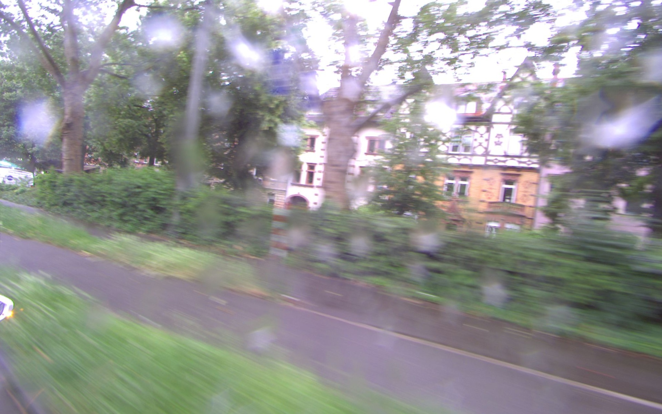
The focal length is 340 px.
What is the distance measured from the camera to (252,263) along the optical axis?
762 cm

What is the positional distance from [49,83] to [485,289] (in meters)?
22.3

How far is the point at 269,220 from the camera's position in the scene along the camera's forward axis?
8.31m

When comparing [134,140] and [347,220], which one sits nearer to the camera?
[347,220]

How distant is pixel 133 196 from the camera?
10855 millimetres

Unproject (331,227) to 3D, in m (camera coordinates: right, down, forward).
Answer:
(-0.03, 0.23, 7.13)

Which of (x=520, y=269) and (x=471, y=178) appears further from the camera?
(x=471, y=178)

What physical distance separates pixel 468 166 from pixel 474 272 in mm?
25822

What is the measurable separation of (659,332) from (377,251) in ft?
14.1

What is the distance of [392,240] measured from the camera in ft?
20.9

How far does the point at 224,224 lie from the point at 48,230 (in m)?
3.89

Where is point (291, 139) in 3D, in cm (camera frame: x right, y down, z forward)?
(-262, -476, 2188)

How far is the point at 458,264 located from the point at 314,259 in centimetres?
289

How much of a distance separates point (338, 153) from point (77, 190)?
10943mm

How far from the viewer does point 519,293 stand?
5517mm

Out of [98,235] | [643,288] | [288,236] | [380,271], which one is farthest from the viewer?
[98,235]

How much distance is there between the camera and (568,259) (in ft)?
16.6

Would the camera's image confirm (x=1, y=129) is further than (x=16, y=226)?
Yes

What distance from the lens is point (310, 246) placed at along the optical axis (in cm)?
746

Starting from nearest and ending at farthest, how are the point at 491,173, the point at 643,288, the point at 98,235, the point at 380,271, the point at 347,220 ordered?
1. the point at 643,288
2. the point at 380,271
3. the point at 347,220
4. the point at 98,235
5. the point at 491,173

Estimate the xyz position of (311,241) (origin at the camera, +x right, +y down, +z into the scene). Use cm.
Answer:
(-47, 53, 752)

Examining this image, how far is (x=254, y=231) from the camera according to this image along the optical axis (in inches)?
338

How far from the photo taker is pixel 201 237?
9267mm
